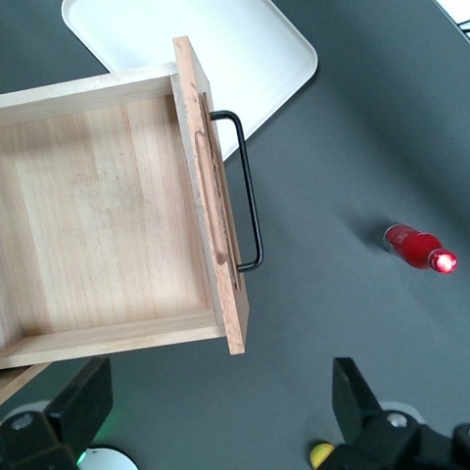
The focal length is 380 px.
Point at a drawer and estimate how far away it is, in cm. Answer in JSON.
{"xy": [91, 216], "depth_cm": 46.2}
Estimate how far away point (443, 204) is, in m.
0.623
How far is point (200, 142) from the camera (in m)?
0.355
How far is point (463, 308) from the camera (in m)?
0.645
